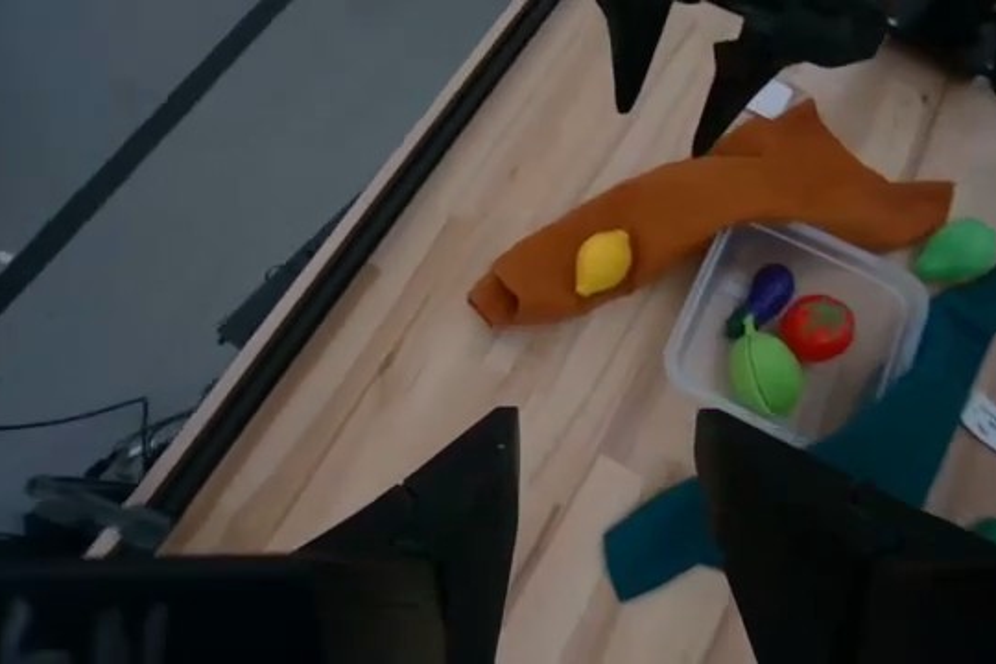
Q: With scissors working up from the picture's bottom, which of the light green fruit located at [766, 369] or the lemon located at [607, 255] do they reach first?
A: the light green fruit
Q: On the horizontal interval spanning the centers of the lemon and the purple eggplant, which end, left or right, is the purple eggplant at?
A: right
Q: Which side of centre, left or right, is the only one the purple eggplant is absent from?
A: left
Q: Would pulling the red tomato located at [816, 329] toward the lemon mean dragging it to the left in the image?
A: yes
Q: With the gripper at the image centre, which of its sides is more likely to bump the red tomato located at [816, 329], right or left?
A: right
